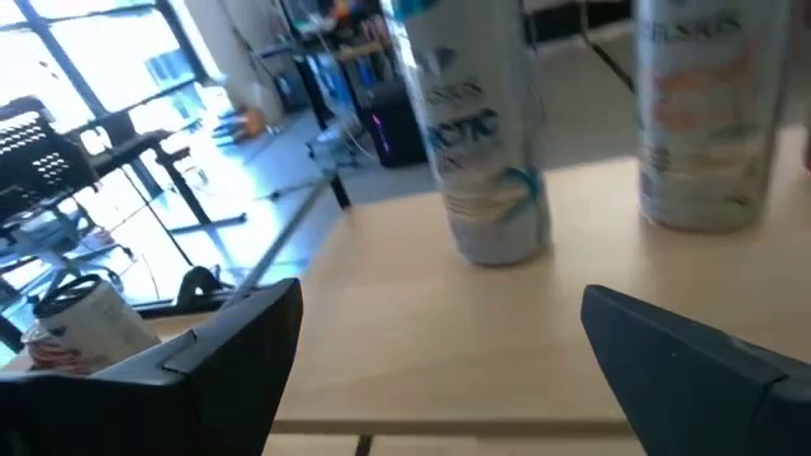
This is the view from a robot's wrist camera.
1. Estimate how much forward motion is left before the fingertips come level with the tall can at x=711, y=42. In centimeters, please. Return JSON.
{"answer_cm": 7.8}
2. gripper to the tall can at x=711, y=42: go left or go right? Return JSON.
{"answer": "right"}
